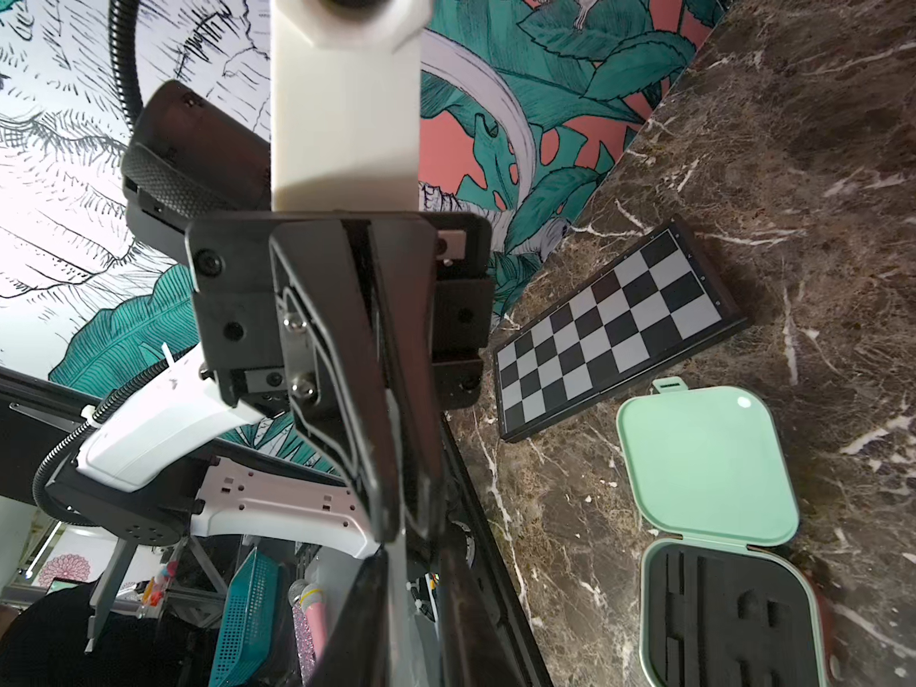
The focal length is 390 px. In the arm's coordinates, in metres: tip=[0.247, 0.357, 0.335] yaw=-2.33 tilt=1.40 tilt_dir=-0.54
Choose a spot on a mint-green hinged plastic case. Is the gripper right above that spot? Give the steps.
Mint-green hinged plastic case: at (731, 616)
Going straight down, the gripper lands: below the image
Error right in the image ≈ -0.026 m
Error up in the image ≈ 0.049 m
Image right, in the arm's axes = (cos(yaw), sin(yaw)) = (cos(-2.33), sin(-2.33)) = (-0.688, -0.725)
Image up, in the arm's axes = (-sin(yaw), cos(yaw)) = (0.725, -0.688)
Move = error right * image right + error up * image up = -0.026 * (-0.688, -0.725) + 0.049 * (0.725, -0.688) = (0.053, -0.015) m
New position = tip + move = (0.247, 0.357) + (0.053, -0.015) = (0.300, 0.342) m
Length of the move = sqrt(0.053^2 + (-0.015)^2) = 0.055 m
Lined up (within 0.02 m)? 0.055 >= 0.02, so no
